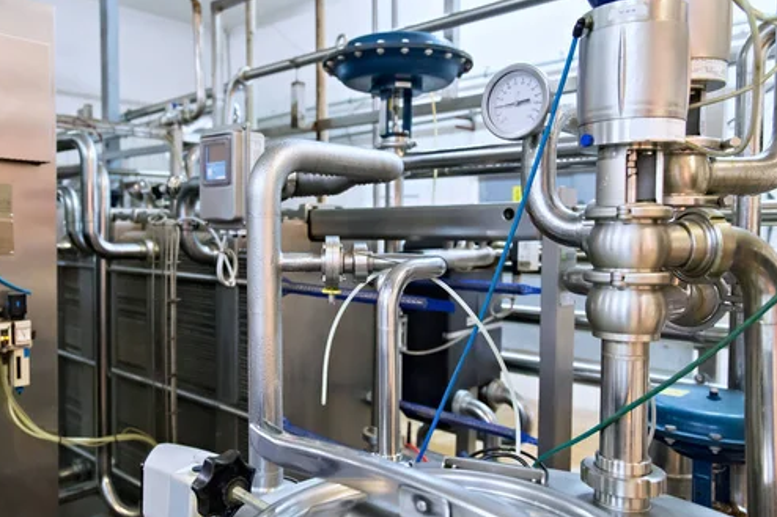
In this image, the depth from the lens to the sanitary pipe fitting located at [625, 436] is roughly 1.06m.
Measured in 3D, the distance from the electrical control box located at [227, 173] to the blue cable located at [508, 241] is 0.73m.
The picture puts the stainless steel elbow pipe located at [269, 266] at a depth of 1.21m.
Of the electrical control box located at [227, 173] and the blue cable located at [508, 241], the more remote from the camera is the electrical control box.
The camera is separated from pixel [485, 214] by 1.88m.
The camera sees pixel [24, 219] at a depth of 2.08m.
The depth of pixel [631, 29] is 1.00m.
